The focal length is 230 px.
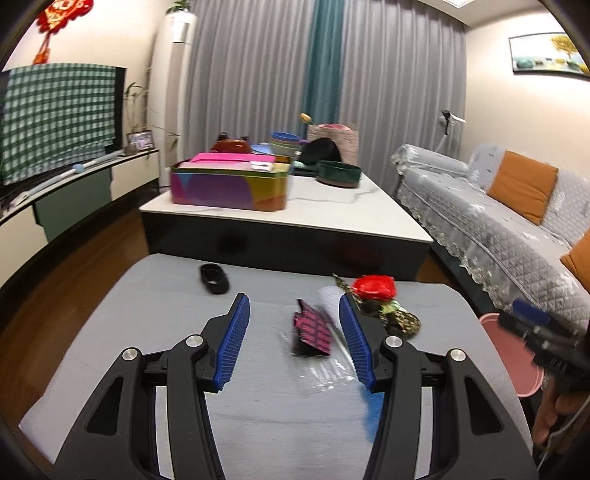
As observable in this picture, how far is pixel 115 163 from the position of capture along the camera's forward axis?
3.429 ft

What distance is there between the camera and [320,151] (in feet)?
2.468

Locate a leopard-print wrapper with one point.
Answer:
[403,320]

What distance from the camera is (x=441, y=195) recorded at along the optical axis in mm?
1064

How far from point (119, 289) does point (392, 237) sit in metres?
0.511

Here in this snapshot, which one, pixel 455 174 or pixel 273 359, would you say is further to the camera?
pixel 455 174

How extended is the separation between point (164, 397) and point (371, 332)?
0.828ft

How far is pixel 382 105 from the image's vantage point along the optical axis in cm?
181.5

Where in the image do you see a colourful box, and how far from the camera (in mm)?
[229, 184], 395 mm

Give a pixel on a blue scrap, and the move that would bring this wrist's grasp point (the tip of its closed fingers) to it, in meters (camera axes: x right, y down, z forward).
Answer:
[372,406], offset (0.092, 0.160, 0.074)

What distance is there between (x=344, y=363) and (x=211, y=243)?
311 millimetres

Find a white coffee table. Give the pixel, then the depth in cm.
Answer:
(332, 210), 46.2 cm

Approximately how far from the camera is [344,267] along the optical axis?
41.9 cm

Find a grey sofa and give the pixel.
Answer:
(497,221)

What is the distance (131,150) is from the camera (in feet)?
3.999

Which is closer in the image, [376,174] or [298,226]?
[298,226]

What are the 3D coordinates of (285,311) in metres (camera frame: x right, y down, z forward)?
(-0.015, 0.109, 0.341)

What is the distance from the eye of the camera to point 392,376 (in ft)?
0.201

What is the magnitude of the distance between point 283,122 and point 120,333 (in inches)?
83.79

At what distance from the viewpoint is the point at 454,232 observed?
93.5 cm

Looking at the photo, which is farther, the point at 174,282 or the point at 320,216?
the point at 320,216

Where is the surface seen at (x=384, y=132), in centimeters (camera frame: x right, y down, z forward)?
(87.6, -106.8, 194.4)

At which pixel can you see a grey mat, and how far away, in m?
(155, 332), 0.263 m
